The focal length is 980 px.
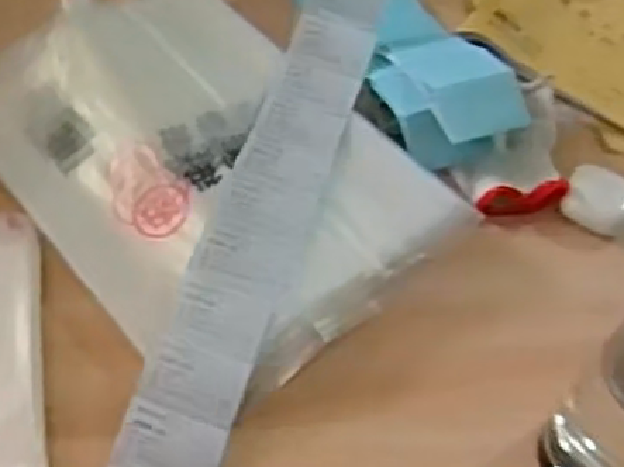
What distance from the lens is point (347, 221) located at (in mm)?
646

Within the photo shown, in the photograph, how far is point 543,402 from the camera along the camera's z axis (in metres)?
0.628

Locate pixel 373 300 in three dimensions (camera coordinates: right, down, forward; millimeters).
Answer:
(38, 42, 629)

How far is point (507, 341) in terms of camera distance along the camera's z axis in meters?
0.650

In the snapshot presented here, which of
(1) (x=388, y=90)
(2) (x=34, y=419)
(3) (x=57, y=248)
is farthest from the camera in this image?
(1) (x=388, y=90)

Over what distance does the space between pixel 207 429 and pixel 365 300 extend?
131mm

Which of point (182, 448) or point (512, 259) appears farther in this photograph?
point (512, 259)

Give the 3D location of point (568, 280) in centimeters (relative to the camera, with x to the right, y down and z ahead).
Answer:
(16.8, 3.1, 68.9)

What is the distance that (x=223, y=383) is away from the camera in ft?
1.906

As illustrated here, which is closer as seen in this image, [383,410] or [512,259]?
[383,410]

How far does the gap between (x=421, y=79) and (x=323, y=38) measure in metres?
0.080

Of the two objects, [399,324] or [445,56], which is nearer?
[399,324]

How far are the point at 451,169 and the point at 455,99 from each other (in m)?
0.052

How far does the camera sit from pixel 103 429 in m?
0.568

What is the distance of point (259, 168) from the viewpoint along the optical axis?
664mm

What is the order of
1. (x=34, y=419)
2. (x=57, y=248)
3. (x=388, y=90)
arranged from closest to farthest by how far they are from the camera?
(x=34, y=419) < (x=57, y=248) < (x=388, y=90)

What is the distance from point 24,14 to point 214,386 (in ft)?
1.238

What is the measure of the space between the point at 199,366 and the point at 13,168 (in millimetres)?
204

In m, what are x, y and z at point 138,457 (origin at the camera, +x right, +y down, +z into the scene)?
(-0.098, 0.127, 0.554)

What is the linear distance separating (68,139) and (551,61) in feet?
1.247

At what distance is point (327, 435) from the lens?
596mm

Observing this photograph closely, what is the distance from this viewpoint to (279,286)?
2.006 feet

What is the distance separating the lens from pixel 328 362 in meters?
0.611
